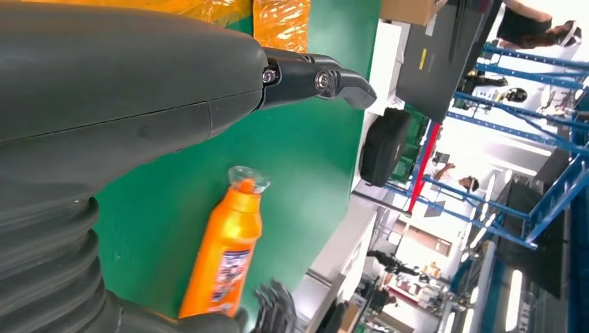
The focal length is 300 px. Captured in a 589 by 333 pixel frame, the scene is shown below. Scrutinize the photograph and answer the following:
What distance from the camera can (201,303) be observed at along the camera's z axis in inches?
16.70

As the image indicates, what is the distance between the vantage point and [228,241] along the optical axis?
1.380 ft
